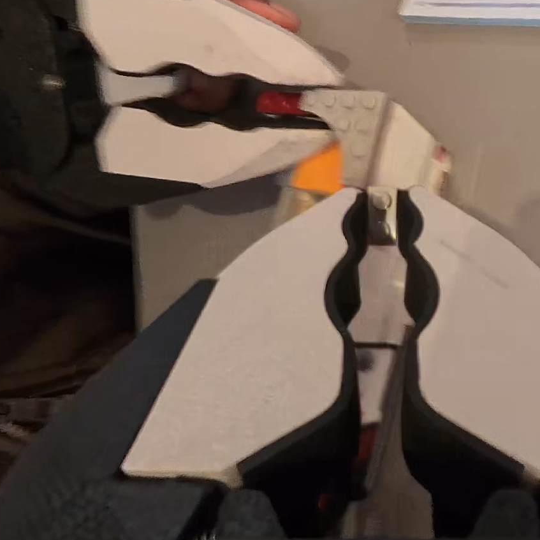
Please give distance of the point at x=271, y=322 from the point at x=199, y=147.
(1) 6.0 cm
(2) 11.9 cm
(3) 8.5 cm
(4) 4.2 cm
2
What's the extra depth of the point at x=498, y=215 beyond the point at x=258, y=277?
(1) 8.8 cm
(2) 4.1 cm
(3) 39.6 cm
(4) 18.6 cm
1
Along the viewing direction, how far away is the point at x=319, y=303?
(1) 9.1 cm
(2) 2.0 cm
(3) 4.2 cm
(4) 0.9 cm
1
